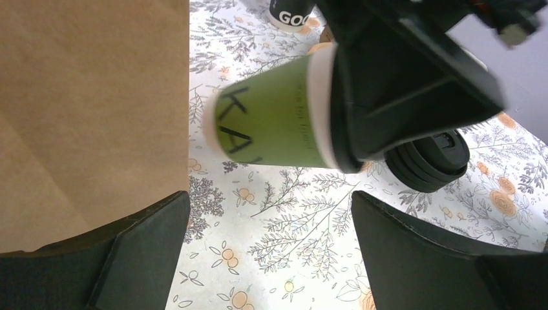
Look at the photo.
(1) To grab the brown bag at (90, 116), do I steer left or right? Reply in plain English.
Solution: With the gripper as reference, the brown bag at (90, 116) sits to the left.
(2) Can you confirm the jaws are lined up with the flowered cloth at (268, 252) to within 48 millimeters?
Solution: no
(3) Robot, how far forward along the gripper's pointing direction is the flowered cloth at (268, 252) from your fingertips? Reply in plain English.
Solution: Moving straight along its axis, the tool tip reaches the level of the flowered cloth at (268, 252) after 13 millimeters.
